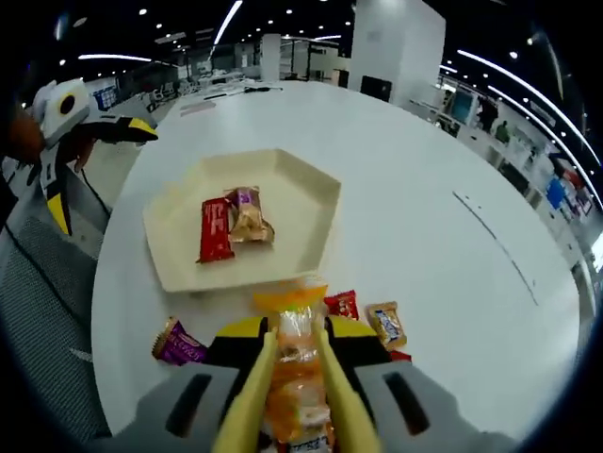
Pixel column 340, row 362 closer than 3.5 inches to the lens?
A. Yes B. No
A
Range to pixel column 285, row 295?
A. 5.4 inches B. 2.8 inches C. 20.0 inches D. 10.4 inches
A
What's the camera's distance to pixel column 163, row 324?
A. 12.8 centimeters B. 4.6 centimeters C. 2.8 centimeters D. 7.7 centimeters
A
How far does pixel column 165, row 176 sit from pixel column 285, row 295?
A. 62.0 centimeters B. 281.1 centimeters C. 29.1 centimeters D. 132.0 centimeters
C
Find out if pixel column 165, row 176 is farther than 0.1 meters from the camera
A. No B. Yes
B
